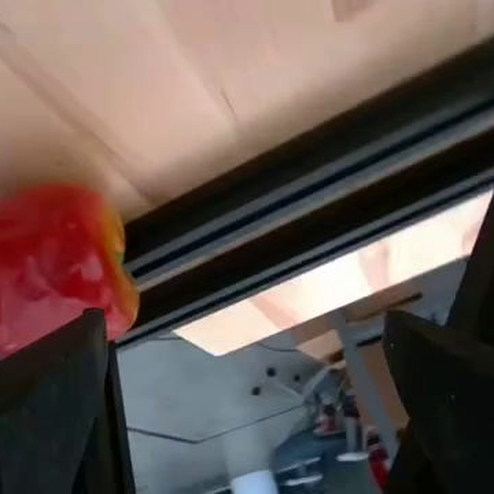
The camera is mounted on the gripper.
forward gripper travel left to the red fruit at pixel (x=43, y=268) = 3.2 cm
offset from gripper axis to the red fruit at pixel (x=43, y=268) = Left 6.3 cm, then up 0.1 cm
